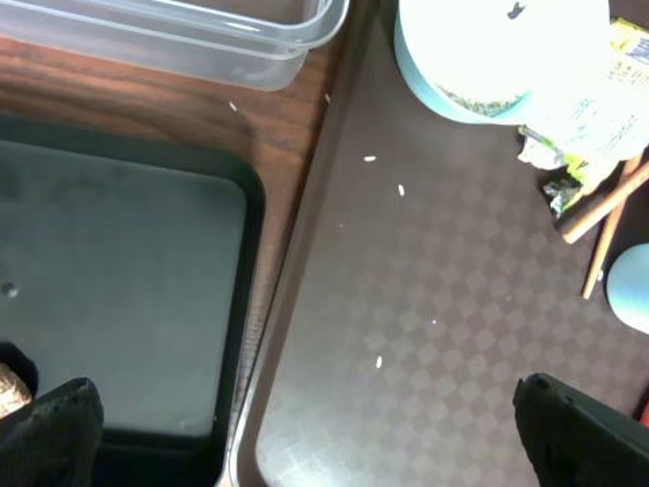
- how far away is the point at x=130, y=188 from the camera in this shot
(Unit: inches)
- 9.9 in
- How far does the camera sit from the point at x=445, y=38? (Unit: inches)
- 10.4 in
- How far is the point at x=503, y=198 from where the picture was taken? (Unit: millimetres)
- 289 mm
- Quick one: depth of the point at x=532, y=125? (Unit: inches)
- 10.1 in
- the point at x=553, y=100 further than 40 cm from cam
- No
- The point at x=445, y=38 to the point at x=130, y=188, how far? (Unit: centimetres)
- 20.6 cm
